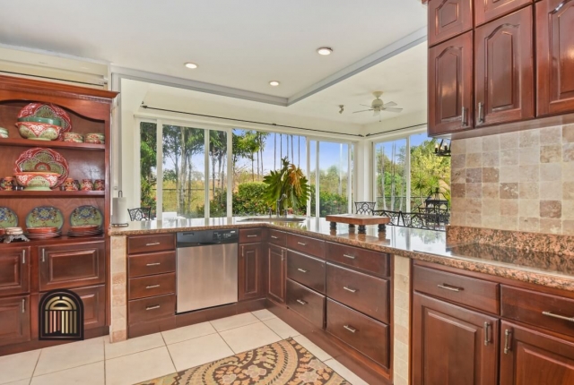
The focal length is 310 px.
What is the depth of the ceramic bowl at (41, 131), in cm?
265.2
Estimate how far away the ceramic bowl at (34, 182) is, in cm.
265.4
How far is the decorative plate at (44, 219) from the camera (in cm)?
283.0
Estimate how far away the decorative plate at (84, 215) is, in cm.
298.2
